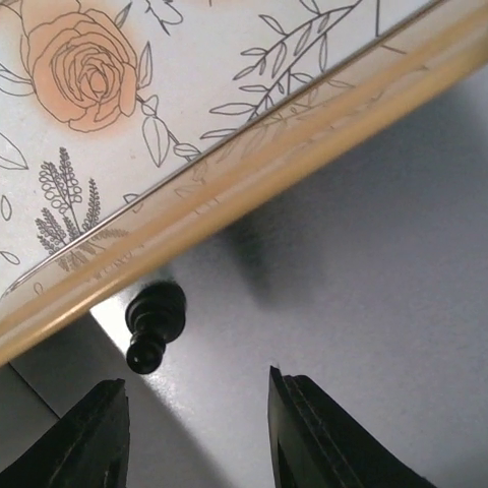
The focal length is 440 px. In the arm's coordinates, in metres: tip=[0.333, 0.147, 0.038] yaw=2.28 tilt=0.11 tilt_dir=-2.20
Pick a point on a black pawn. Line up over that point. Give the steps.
Black pawn: at (159, 305)
Spot straight below the gripper: (210, 338)
Error right in the picture: about -0.013 m
Error up in the picture: about 0.014 m
Picture right, in the arm's axes = (cos(yaw), sin(yaw)) = (cos(2.28), sin(2.28)) = (-0.651, 0.759)
Picture up, in the arm's axes = (-sin(yaw), cos(yaw)) = (-0.759, -0.651)
Move = error right * picture right + error up * picture up = -0.013 * (-0.651, 0.759) + 0.014 * (-0.759, -0.651) = (-0.002, -0.019) m
Goal = tip + move = (0.333, 0.147) + (-0.002, -0.019) = (0.331, 0.128) m
Distance to move = sqrt((-0.002)^2 + (-0.019)^2) = 0.019 m
Lined up already (within 0.02 m)? 0.019 < 0.02, so yes
